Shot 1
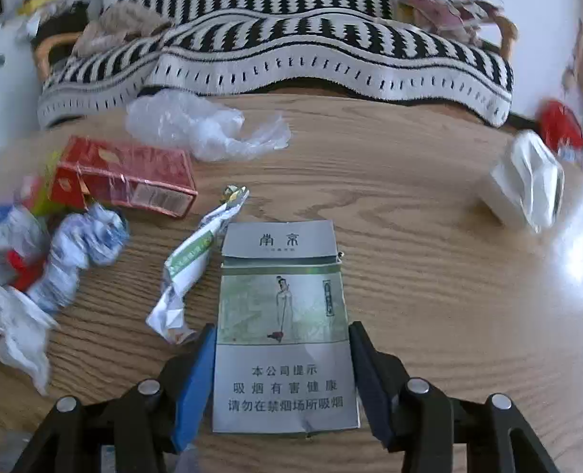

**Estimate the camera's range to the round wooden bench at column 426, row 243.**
16.5 centimeters

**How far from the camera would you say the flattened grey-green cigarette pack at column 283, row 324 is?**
11.5 centimeters

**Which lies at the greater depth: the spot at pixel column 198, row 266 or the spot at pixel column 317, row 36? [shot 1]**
The spot at pixel column 317, row 36

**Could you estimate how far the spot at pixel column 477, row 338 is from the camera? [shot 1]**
12.2 centimeters

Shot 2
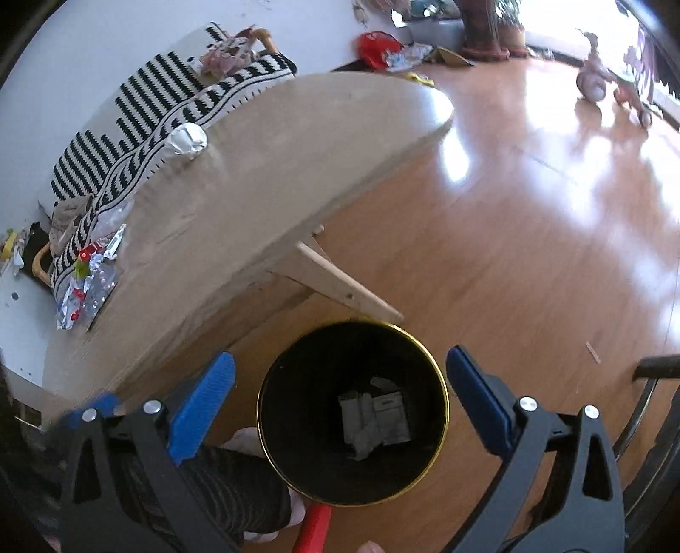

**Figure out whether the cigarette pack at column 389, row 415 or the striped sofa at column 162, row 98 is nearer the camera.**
The cigarette pack

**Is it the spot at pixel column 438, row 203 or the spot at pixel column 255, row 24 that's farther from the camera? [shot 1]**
The spot at pixel column 255, row 24

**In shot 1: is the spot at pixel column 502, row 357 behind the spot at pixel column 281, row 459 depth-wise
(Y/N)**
Y

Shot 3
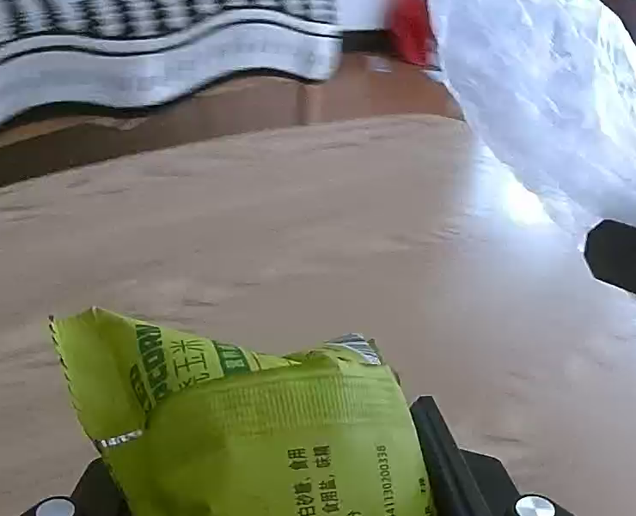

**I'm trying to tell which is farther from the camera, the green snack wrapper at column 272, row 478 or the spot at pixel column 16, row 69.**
The spot at pixel column 16, row 69

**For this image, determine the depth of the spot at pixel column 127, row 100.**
90.7 centimeters

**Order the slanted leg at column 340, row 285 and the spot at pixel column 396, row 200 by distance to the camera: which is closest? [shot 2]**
The slanted leg at column 340, row 285

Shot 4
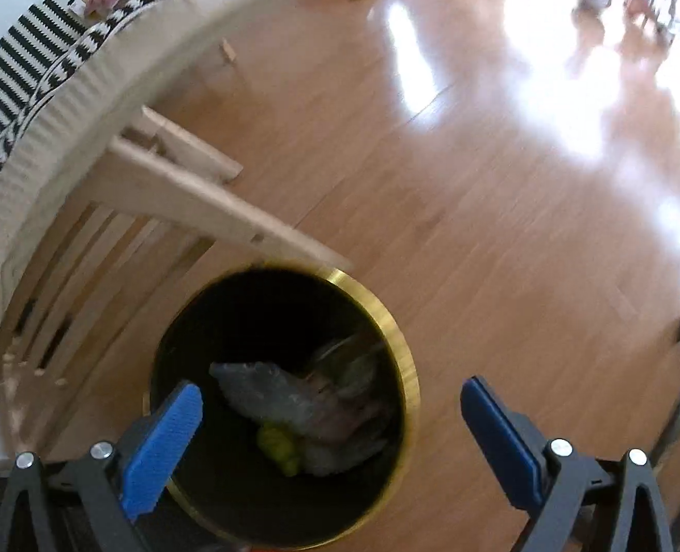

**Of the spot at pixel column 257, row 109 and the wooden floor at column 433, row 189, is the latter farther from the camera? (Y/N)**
N

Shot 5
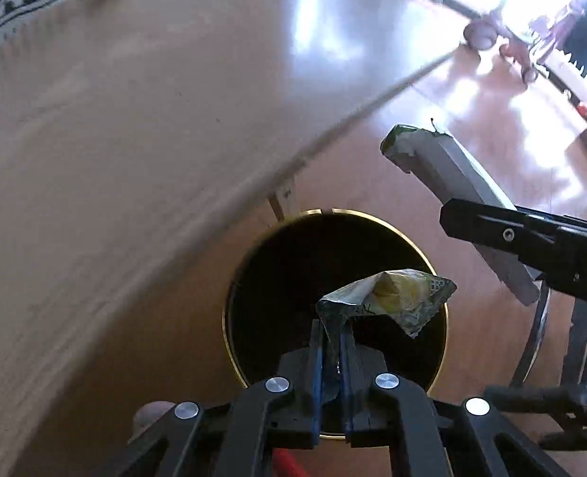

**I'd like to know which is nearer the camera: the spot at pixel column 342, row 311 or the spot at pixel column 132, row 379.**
The spot at pixel column 342, row 311

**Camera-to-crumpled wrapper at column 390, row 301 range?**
11.7 centimeters

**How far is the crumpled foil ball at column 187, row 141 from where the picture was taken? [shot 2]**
33.6 centimeters

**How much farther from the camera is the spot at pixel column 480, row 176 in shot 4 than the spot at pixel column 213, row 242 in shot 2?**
37.6 centimeters

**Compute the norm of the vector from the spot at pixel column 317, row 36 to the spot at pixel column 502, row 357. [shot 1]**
79.6 centimeters

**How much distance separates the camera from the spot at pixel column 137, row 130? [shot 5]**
11.7 centimeters

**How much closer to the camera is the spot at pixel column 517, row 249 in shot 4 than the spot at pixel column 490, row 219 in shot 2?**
13.8 centimeters

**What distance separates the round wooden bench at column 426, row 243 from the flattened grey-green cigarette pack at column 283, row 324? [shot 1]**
10.4 centimeters

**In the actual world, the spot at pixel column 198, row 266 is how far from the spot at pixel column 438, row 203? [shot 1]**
16.5 centimeters

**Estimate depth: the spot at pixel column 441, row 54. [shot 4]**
77.6 centimeters

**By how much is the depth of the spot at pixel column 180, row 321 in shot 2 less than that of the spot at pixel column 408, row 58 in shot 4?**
61.5 centimeters

